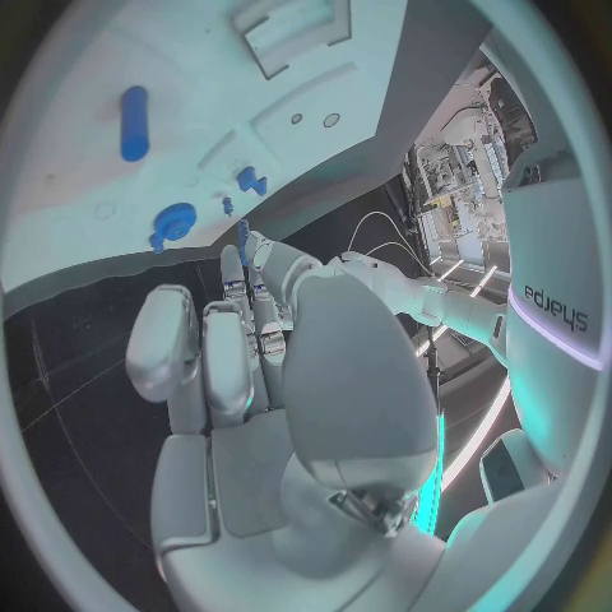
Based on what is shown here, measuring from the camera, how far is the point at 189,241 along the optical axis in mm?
298

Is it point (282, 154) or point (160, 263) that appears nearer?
point (282, 154)

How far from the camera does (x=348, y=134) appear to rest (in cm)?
21.1

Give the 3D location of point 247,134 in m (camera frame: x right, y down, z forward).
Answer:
(-0.055, -0.143, 0.142)

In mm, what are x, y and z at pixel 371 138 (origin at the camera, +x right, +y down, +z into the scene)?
(130, -245, 243)

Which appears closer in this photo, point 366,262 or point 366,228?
point 366,262

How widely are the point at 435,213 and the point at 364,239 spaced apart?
3.21 metres

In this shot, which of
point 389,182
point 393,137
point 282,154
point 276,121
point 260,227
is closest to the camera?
point 276,121

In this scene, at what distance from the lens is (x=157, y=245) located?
20.2cm

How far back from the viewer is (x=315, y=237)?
2.296 ft

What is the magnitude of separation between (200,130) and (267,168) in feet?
0.40

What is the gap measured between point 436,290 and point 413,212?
0.35 metres

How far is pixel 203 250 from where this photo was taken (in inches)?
15.16

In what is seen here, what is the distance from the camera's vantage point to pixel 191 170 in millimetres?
147

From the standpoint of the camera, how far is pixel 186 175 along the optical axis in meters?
0.15

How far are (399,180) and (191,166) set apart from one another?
0.81 m

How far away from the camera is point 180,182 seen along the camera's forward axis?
15.2 centimetres

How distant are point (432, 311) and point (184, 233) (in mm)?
581

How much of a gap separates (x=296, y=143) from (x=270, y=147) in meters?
0.04

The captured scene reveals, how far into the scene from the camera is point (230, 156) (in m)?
0.16

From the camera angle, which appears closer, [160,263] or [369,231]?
[160,263]

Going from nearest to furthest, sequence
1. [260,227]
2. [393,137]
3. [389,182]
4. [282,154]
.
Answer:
[282,154], [393,137], [260,227], [389,182]

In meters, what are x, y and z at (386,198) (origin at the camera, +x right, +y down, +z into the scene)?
(0.366, -0.363, 0.623)
